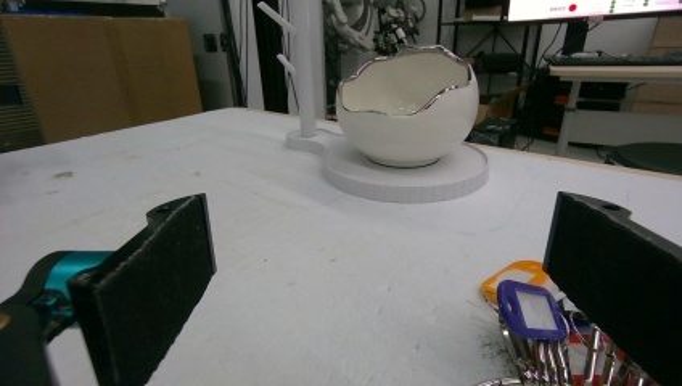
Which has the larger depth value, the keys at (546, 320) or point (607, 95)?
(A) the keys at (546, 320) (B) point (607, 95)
(B)
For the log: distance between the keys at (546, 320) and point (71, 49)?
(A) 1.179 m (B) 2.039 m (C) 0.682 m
(B)
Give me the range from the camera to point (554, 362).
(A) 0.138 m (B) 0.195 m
(A)
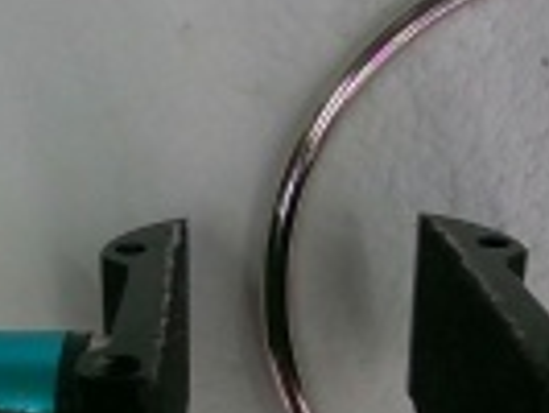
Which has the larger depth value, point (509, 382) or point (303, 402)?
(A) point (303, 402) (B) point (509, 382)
(A)
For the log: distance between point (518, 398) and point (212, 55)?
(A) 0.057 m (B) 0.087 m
(A)
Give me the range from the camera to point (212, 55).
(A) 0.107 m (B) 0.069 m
(A)
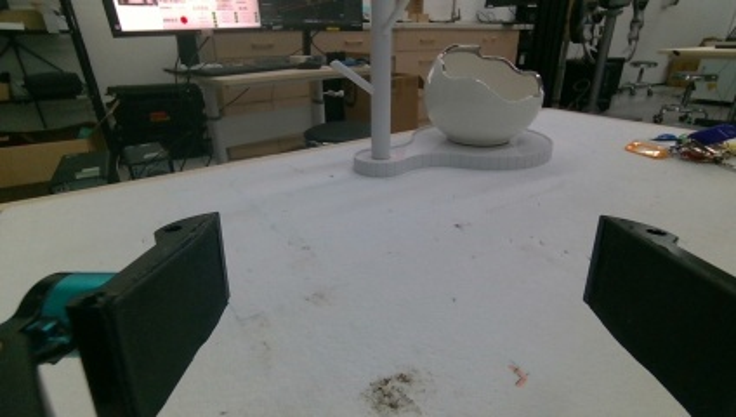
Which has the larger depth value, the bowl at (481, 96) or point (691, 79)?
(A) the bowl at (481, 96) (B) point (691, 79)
(B)
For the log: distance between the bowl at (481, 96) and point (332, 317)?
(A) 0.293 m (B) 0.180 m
(A)
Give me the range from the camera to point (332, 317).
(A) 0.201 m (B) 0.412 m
(A)
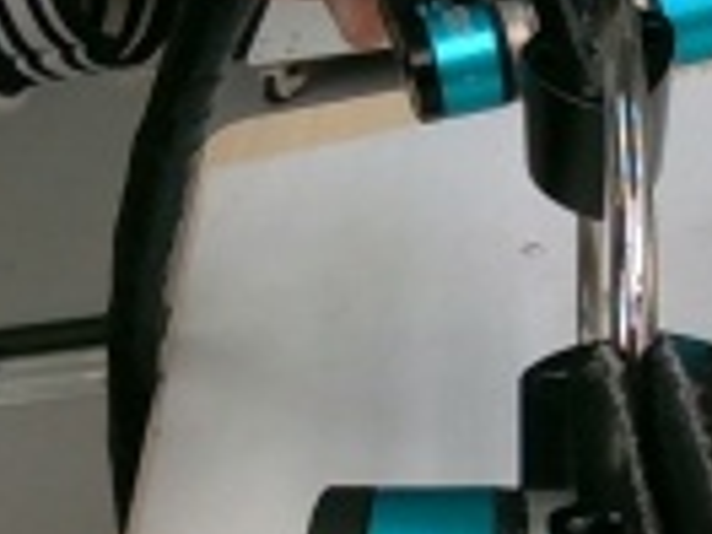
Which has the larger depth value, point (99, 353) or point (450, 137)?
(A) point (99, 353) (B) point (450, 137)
(A)
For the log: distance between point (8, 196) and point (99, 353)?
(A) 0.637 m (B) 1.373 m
(A)
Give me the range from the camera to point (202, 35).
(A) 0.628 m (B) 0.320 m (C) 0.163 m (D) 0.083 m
(B)
